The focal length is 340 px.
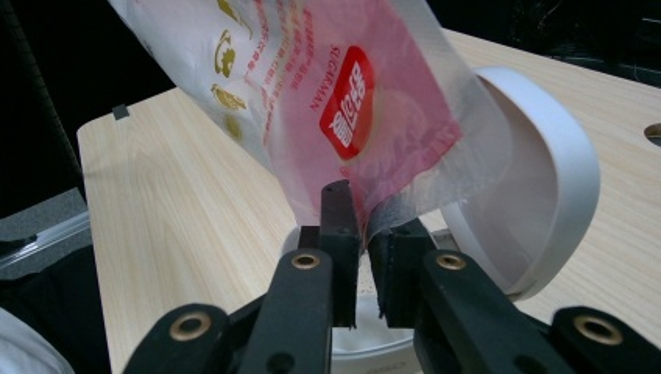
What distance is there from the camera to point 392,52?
80 millimetres

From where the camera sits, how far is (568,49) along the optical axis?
1.629 meters

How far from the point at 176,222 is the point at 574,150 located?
1.106 ft

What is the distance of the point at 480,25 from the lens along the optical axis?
4.695 feet

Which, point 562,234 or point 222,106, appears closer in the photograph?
point 562,234

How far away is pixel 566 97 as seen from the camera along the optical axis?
0.398 meters

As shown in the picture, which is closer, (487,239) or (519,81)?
(519,81)

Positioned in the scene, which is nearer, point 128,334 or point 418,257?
point 418,257

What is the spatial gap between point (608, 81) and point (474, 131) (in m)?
0.468

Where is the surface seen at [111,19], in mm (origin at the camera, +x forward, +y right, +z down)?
(892, -580, -444)

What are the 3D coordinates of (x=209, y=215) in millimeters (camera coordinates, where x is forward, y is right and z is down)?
(340, -121, 29)

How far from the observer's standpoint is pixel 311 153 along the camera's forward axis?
0.130 m

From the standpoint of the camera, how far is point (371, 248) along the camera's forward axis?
0.298ft

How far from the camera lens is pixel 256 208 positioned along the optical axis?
0.339 metres

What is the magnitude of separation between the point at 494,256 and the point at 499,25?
1.592 metres

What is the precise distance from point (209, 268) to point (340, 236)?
0.247 m

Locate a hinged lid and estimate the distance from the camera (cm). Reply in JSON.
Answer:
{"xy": [544, 194], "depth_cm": 9.5}

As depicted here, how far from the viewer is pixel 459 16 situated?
1.435 meters
